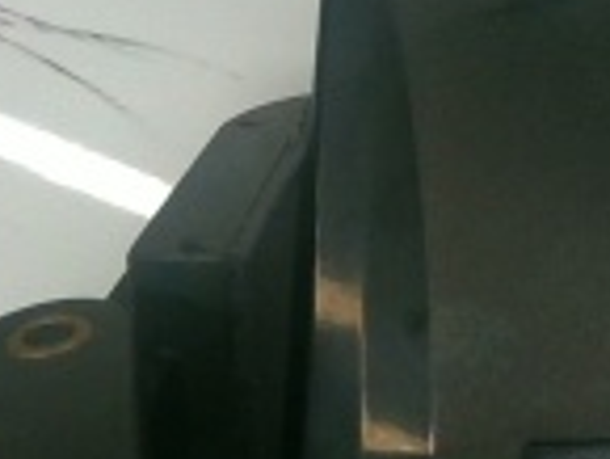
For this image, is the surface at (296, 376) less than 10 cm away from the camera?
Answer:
yes
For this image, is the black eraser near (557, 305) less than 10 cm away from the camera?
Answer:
yes
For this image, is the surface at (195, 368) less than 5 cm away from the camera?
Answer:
no
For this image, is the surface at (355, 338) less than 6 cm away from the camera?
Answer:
no
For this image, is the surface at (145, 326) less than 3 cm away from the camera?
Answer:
no
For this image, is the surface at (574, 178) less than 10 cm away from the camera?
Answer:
yes
